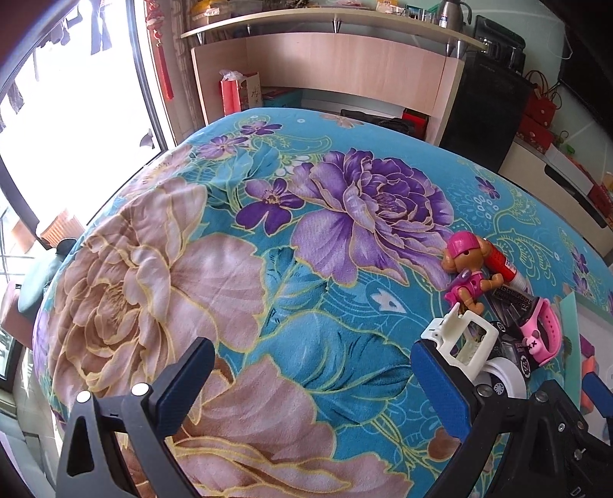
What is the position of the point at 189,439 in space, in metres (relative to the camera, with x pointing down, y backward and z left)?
(0.125, -0.105, 0.081)

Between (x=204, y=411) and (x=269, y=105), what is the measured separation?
1.508 m

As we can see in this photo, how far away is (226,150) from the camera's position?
30.0 centimetres

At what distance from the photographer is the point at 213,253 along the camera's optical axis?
196 mm

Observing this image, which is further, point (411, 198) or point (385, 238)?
point (411, 198)

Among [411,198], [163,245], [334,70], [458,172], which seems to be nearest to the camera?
[163,245]

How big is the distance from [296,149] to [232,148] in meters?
0.092

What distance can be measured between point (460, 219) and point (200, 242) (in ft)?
0.912

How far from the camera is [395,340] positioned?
0.151 m

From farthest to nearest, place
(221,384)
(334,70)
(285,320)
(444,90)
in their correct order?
(334,70) > (444,90) > (285,320) > (221,384)

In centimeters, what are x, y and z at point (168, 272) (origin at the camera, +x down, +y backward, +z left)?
(1.8, -18.1, 12.1)

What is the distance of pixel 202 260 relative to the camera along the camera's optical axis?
0.191 m

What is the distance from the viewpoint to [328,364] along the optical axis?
141mm

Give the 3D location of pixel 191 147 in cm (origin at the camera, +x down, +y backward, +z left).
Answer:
(-16.2, -31.3, 17.9)

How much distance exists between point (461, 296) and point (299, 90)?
1688mm

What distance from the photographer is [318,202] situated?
0.770ft

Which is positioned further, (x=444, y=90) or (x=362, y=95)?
(x=362, y=95)

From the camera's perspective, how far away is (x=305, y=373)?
0.137 m

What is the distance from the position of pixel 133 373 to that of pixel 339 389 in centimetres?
15.8

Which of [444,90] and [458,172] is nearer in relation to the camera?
[458,172]

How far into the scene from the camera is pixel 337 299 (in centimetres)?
17.0

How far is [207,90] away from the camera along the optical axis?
102.3 cm
